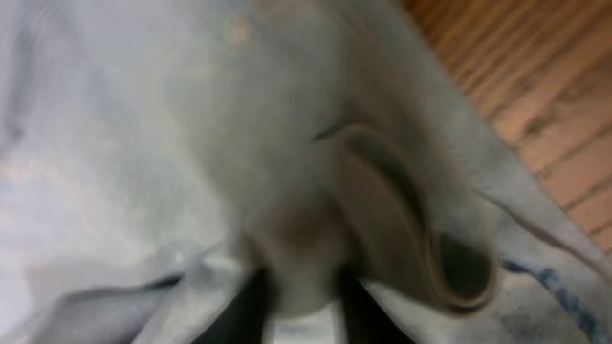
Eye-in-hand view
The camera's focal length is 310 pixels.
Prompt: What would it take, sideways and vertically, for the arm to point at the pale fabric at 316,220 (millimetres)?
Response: right 4, up 21

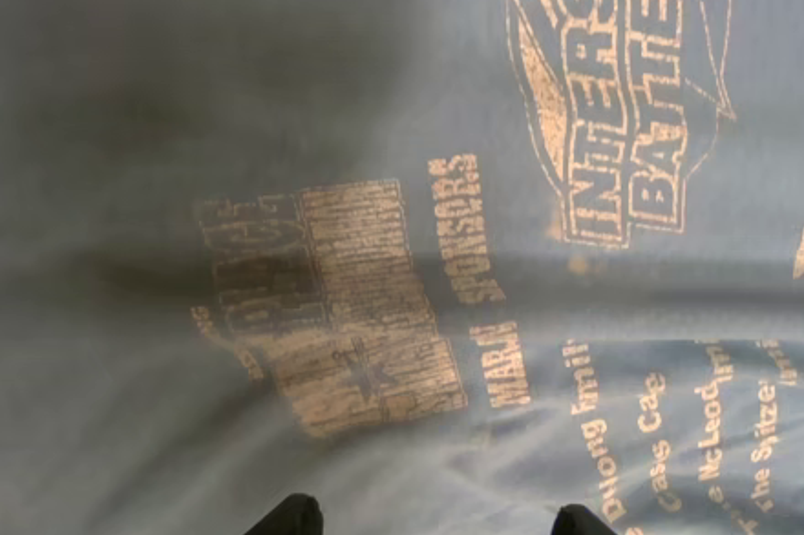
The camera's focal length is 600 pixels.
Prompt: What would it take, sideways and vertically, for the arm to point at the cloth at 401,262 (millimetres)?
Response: left 10, up 15

